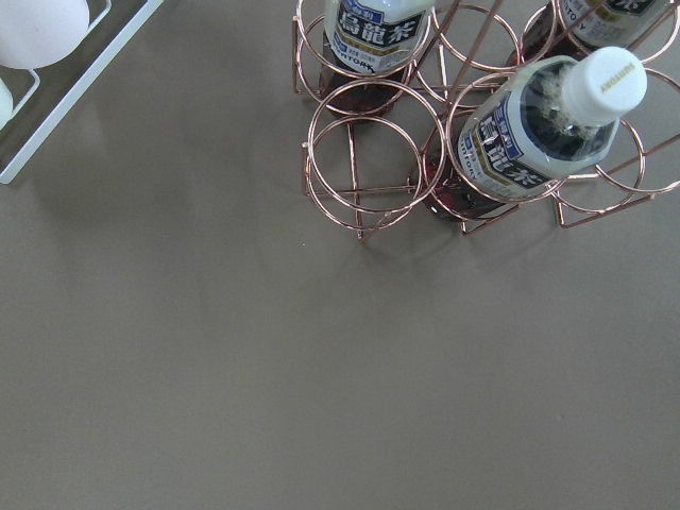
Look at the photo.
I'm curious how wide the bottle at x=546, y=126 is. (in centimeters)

The true width of the bottle at x=546, y=126 is 5.8 centimeters.

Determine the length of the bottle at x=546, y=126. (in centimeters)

The real-world length of the bottle at x=546, y=126 comes to approximately 11.5 centimeters.

